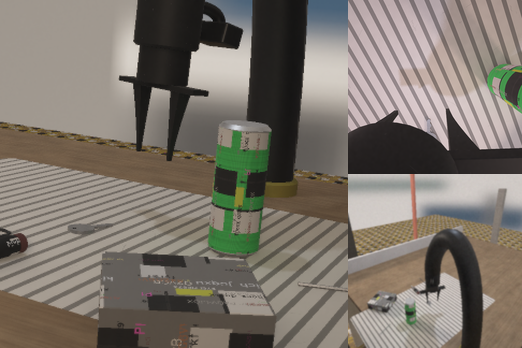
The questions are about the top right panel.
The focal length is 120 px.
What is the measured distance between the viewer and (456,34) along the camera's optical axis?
0.190m

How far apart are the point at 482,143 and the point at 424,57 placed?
0.621ft

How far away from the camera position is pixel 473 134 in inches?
8.91

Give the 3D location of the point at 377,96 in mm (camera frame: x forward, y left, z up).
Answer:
(221, 98, -16)

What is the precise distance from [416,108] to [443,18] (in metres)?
0.151

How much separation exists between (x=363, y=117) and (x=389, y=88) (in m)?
0.074

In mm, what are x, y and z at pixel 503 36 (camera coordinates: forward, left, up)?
(186, -105, 77)

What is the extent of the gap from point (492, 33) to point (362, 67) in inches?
8.41

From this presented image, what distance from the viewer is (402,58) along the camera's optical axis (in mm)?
203

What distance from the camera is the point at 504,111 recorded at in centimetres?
21.2

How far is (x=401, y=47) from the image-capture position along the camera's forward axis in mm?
199

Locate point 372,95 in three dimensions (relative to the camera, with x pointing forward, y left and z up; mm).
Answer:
(221, 107, -15)

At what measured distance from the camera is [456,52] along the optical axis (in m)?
0.196

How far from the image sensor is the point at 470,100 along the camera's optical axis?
212 mm

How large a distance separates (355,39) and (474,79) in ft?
0.650

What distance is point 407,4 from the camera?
18.5 centimetres

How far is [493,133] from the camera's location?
22.3 centimetres
